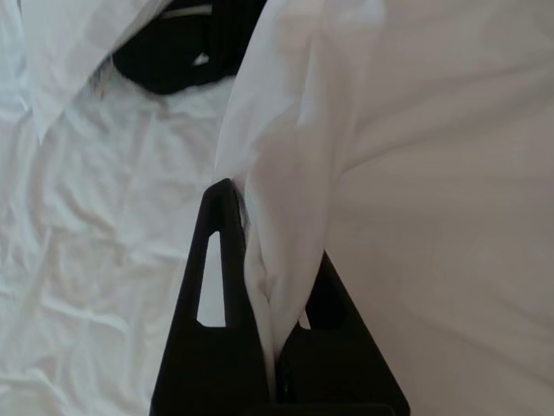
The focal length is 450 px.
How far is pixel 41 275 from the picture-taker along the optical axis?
564mm

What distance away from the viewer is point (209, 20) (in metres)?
0.644

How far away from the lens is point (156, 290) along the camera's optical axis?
531 mm

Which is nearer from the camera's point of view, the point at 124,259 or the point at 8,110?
the point at 124,259

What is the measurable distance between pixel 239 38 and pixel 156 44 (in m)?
0.123

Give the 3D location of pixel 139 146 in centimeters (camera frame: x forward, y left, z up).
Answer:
(62.5, 19.9, 8.8)

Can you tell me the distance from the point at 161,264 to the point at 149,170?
14.1 centimetres

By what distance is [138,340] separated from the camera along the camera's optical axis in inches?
19.99

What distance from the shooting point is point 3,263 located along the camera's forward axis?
58.5 cm

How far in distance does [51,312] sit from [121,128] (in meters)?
0.277

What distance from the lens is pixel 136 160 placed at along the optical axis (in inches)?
24.23

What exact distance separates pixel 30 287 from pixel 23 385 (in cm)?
12.6

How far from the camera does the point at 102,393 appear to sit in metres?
0.487

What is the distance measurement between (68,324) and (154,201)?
19.0cm

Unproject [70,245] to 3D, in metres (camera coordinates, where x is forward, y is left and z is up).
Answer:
(0.575, 0.280, -0.050)

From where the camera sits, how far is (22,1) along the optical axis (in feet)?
1.880

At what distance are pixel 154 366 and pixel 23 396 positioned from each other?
17.2 cm

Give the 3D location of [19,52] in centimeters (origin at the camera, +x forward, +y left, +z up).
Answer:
(63.8, 39.5, 24.0)

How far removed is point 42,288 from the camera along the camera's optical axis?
1.823 ft

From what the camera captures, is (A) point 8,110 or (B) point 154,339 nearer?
(B) point 154,339
